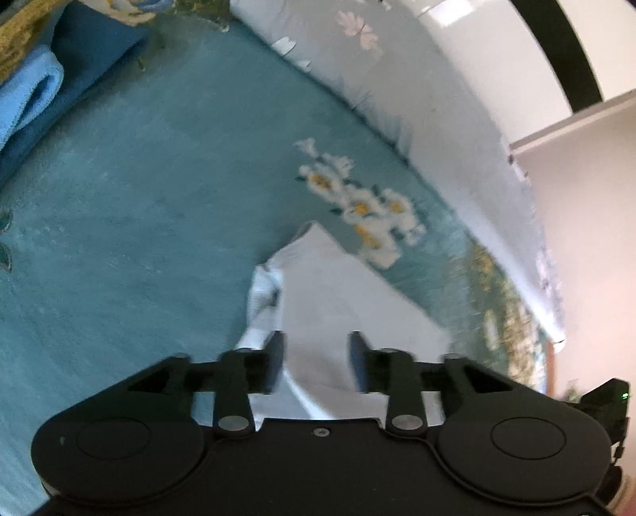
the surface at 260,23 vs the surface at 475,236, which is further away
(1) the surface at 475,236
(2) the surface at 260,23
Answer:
1
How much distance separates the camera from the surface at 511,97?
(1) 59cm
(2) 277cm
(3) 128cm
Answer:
3
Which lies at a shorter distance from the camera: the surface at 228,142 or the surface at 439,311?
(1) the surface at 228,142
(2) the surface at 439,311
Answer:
1
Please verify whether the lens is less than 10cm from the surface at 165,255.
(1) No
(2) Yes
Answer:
1
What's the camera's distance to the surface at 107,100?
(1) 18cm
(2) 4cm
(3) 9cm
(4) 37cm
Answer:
1
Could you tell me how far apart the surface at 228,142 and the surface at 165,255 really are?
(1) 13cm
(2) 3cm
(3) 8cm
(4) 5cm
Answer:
1
